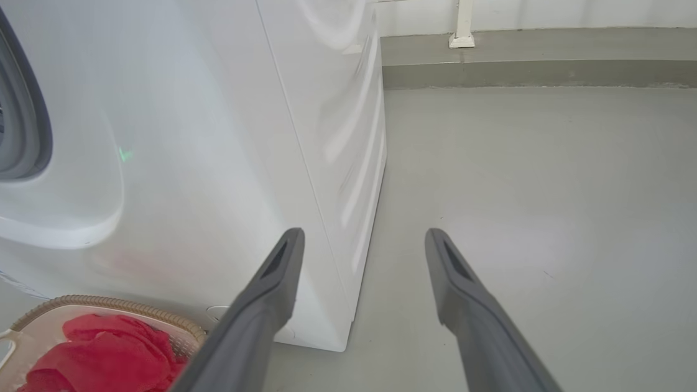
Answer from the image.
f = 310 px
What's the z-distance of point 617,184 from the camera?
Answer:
Approximately 0.593 m.
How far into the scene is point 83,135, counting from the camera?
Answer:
0.221 m, roughly.
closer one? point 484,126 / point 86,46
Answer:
The nearer one is point 86,46.
